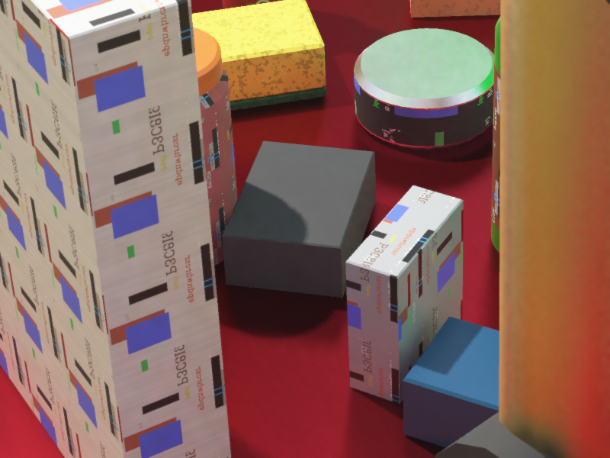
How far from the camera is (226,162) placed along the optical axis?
3.359 feet

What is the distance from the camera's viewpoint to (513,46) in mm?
651

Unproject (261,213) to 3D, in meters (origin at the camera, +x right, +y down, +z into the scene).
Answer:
(-0.023, -0.008, 1.038)

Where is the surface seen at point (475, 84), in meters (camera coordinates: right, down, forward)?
(0.098, -0.083, 1.127)

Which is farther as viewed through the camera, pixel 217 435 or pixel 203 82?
pixel 203 82

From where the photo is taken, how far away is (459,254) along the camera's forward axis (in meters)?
0.979

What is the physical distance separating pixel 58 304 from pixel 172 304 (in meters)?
0.069

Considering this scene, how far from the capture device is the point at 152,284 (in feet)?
2.636

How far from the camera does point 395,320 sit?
0.932 meters

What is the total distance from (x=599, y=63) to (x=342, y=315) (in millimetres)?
404

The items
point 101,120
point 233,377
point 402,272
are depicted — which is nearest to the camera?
point 101,120

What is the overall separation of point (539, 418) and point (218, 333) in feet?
0.540

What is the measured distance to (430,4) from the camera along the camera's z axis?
124.9 cm

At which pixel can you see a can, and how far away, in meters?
(425, 88), 1.125 meters

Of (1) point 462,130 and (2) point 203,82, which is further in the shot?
(1) point 462,130

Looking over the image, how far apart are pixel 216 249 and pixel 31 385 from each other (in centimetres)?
14.1

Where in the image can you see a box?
(403, 289)

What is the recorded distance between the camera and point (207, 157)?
1008 millimetres

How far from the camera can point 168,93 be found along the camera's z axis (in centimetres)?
75.7
